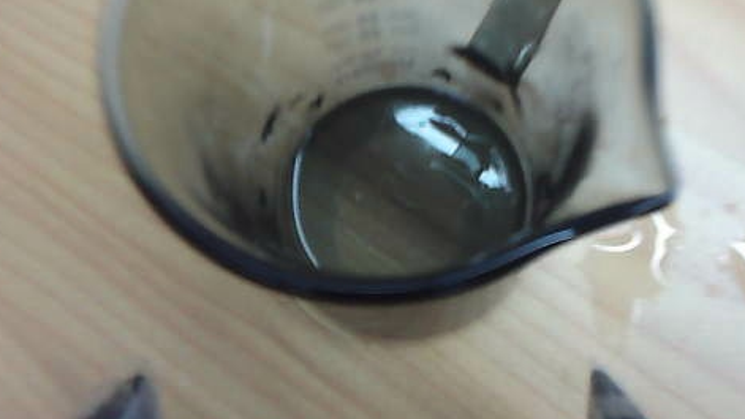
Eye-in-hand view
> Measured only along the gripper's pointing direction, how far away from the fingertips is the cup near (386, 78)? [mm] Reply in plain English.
The along-axis distance from the fingertips to the cup near (386, 78) works out to 60 mm.
